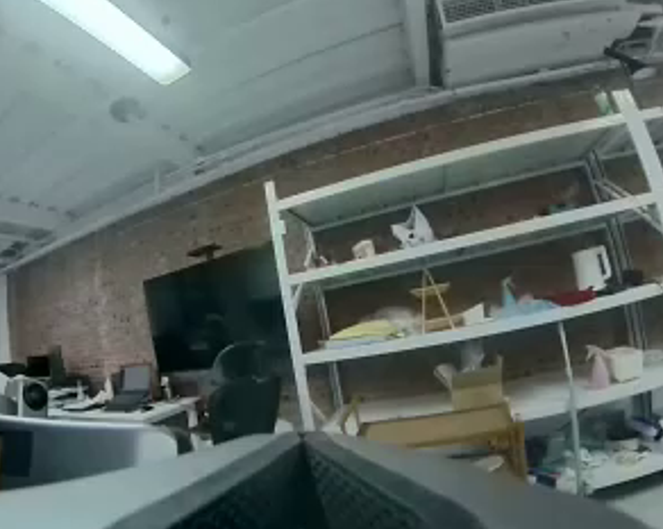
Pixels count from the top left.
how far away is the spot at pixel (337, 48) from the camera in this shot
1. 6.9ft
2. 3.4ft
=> 1
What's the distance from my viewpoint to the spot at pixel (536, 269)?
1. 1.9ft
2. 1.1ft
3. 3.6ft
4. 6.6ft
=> 4
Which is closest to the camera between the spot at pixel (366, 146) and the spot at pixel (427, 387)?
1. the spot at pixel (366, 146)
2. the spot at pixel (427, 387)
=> 2
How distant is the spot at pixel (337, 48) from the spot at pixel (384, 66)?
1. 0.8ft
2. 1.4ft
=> 2
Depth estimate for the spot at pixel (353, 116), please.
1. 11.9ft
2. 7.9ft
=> 2
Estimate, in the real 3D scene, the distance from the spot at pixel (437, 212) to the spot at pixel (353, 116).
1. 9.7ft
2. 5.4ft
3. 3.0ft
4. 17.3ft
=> 3
